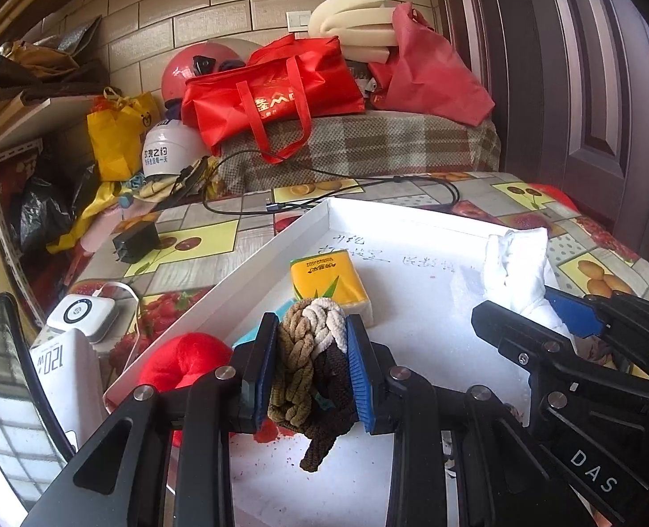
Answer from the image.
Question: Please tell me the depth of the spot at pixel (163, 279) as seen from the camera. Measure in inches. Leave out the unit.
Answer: 11.0

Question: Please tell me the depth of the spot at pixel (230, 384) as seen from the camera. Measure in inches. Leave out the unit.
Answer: 2.9

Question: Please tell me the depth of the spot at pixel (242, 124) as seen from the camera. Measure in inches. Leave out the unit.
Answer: 19.4

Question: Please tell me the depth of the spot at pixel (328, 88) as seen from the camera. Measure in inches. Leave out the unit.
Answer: 19.5

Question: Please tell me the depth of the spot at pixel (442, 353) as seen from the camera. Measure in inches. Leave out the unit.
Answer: 6.8

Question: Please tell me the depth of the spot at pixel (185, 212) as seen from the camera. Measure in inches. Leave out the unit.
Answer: 17.3

